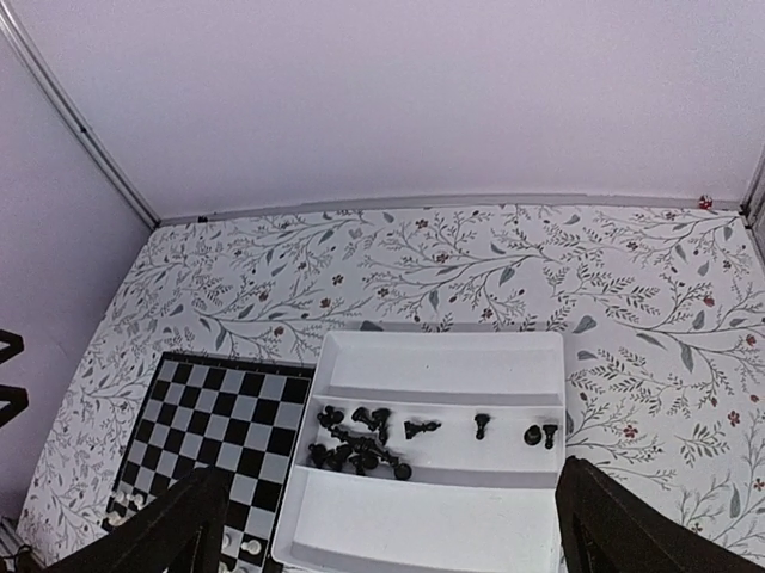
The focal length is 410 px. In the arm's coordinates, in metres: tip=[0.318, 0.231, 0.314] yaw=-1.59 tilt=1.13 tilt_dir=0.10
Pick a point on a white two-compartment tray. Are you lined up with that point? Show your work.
White two-compartment tray: pixel (473, 510)
Where the gripper would land if it went straight down: (474, 535)
Gap right in the image: about 0.001 m
Gap up in the image: about 0.025 m
Image right, in the arm's axes = (cos(yaw), sin(yaw)) = (cos(-1.59), sin(-1.59)) = (-0.019, -1.000)
Image up, in the arm's axes = (-sin(yaw), cos(yaw)) = (1.000, -0.019)
Move = gap right * image right + gap up * image up = 0.001 * (-0.019, -1.000) + 0.025 * (1.000, -0.019) = (0.025, -0.001) m
Target = tip + move = (0.318, 0.231) + (0.025, -0.001) = (0.343, 0.230) m
Length of the move = sqrt(0.025^2 + (-0.001)^2) = 0.025 m
Lined up (within 0.02 m)? 0.025 >= 0.02, so no
